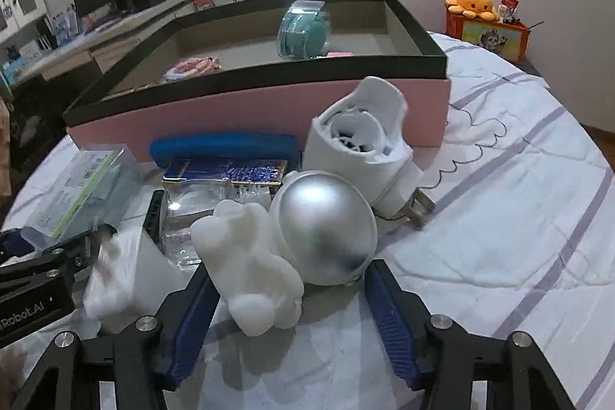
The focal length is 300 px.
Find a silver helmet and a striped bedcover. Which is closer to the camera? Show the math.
Silver helmet: pixel (291, 246), depth ≈ 9.5 cm
Striped bedcover: pixel (513, 226), depth ≈ 11.9 cm
Compare the depths: 9.5 < 11.9
Closer: silver helmet
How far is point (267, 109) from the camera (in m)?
0.165
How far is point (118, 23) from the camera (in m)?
0.923
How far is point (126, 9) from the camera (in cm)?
109.6
